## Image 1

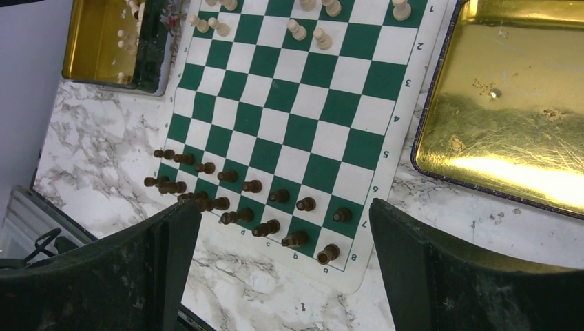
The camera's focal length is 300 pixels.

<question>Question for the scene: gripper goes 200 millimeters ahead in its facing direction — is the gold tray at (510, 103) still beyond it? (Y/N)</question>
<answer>N</answer>
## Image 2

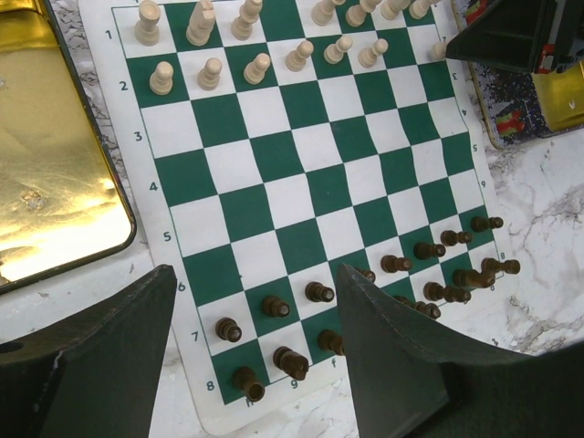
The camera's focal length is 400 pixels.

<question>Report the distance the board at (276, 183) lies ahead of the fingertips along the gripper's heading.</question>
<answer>About 143 millimeters along the axis.</answer>
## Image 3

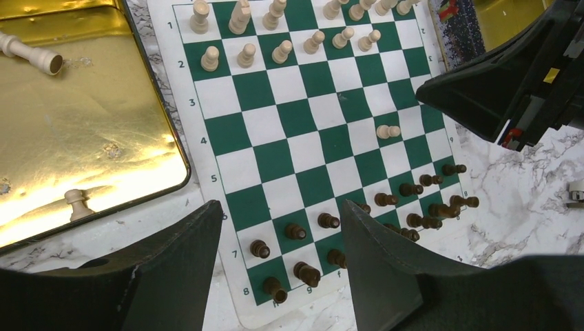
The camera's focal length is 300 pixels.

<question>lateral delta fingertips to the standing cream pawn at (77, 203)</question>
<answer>It comes to 162 millimeters left.</answer>
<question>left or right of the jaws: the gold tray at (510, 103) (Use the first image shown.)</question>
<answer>I'd say right.</answer>
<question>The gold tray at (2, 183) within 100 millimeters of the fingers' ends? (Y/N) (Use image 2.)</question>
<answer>N</answer>
